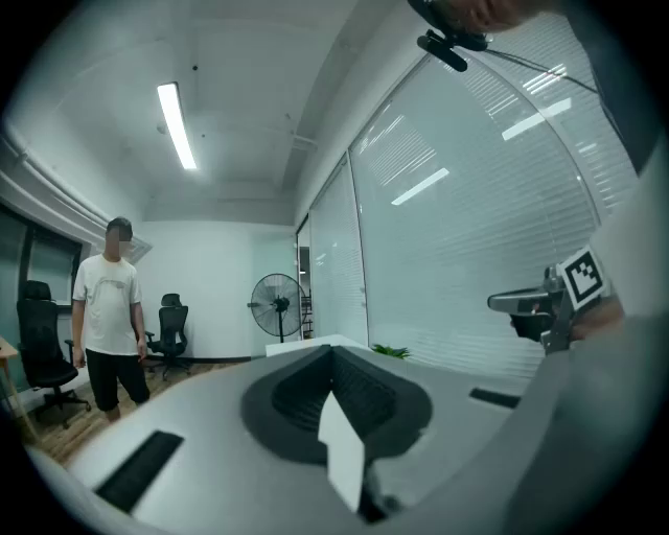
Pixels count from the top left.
The camera sees the fan at (277, 305) at a depth of 1.79 m.
The estimated depth of the point at (238, 238) from the camera is 2.49 m.
In this image, the point at (206, 305) is behind the point at (337, 252) by roughly 0.73 m.
The range from the camera to the point at (345, 264) is 1.22 m.
